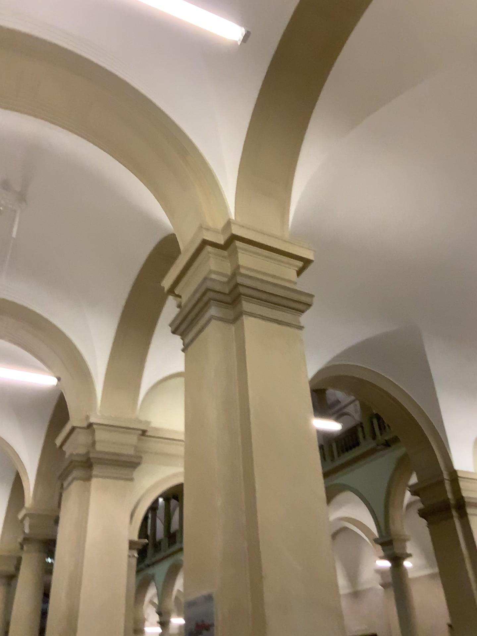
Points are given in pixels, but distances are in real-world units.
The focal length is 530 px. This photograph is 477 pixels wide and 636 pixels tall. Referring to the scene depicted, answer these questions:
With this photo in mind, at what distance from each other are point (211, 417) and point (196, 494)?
1.65 feet

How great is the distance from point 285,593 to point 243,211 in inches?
119

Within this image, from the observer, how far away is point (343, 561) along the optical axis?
10.9ft

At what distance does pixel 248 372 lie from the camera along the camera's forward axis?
12.3 ft

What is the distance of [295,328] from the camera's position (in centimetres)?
416

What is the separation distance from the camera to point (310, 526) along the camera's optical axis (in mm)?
3268

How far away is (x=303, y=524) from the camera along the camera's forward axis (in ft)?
10.7

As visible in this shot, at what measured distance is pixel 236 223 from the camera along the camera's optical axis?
15.2 ft

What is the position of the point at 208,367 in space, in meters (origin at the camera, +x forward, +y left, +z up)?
(3.84, 0.22, -0.37)

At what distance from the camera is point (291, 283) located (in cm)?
440

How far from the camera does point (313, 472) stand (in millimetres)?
3465

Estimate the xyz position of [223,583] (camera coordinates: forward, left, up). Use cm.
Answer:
(305, 9, -153)

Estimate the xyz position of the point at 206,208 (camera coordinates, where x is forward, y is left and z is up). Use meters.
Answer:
(4.79, 0.30, 0.97)

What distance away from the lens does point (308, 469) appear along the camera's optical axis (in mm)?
3463
